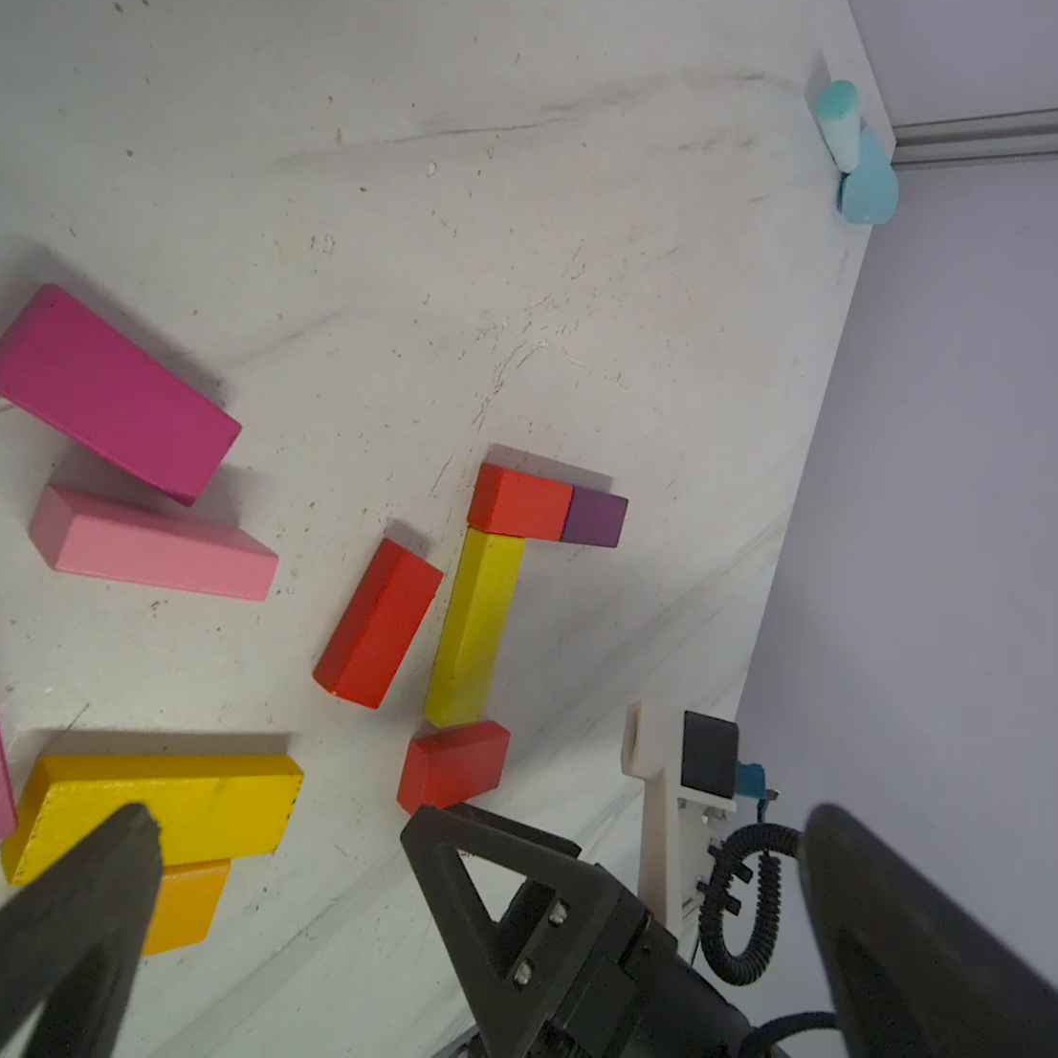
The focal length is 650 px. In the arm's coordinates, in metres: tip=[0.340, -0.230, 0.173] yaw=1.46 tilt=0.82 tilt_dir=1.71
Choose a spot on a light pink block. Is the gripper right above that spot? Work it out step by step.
Light pink block: pixel (97, 538)
Spot straight below the gripper: (159, 578)
Error right in the image ≈ -0.014 m
Error up in the image ≈ 0.015 m
Image right, in the arm's axes = (cos(yaw), sin(yaw)) = (cos(1.46), sin(1.46)) = (0.111, 0.994)
Image up, in the arm's axes = (-sin(yaw), cos(yaw)) = (-0.994, 0.111)
Move = error right × image right + error up × image up = -0.014 × (0.111, 0.994) + 0.015 × (-0.994, 0.111) = (-0.016, -0.012) m
Goal = tip + move = (0.340, -0.230) + (-0.016, -0.012) = (0.324, -0.242) m
Distance to move = √((-0.016)² + (-0.012)²) = 0.02000 m
Lined up (within 0.02 m)? 0.02000 ≥ 0.02, so no
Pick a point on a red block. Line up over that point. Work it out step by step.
Red block: pixel (397, 589)
Spot straight below the gripper: (159, 578)
Error right in the image ≈ 0.093 m
Error up in the image ≈ -0.041 m
Image right, in the arm's axes = (cos(yaw), sin(yaw)) = (cos(1.46), sin(1.46)) = (0.111, 0.994)
Image up, in the arm's axes = (-sin(yaw), cos(yaw)) = (-0.994, 0.111)
Move = error right × image right + error up × image up = 0.093 × (0.111, 0.994) + (-0.041) × (-0.994, 0.111) = (0.051, 0.088) m
Goal = tip + move = (0.340, -0.230) + (0.051, 0.088) = (0.391, -0.142) m
Distance to move = √(0.051² + 0.088²) = 0.102 m
Lined up to begin with (within 0.02 m)? 0.102 ≥ 0.02, so no
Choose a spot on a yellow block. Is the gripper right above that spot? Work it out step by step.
Yellow block: pixel (493, 553)
Spot straight below the gripper: (159, 578)
Error right in the image ≈ 0.151 m
Error up in the image ≈ -0.044 m (measured in the arm's xy plane; from this camera angle, the point appears above the landing spot)
Image right, in the arm's axes = (cos(yaw), sin(yaw)) = (cos(1.46), sin(1.46)) = (0.111, 0.994)
Image up, in the arm's axes = (-sin(yaw), cos(yaw)) = (-0.994, 0.111)
Move = error right × image right + error up × image up = 0.151 × (0.111, 0.994) + (-0.044) × (-0.994, 0.111) = (0.060, 0.145) m
Goal = tip + move = (0.340, -0.230) + (0.060, 0.145) = (0.400, -0.085) m
Distance to move = √(0.060² + 0.145²) = 0.157 m
Lined up (within 0.02 m)? 0.157 ≥ 0.02, so no
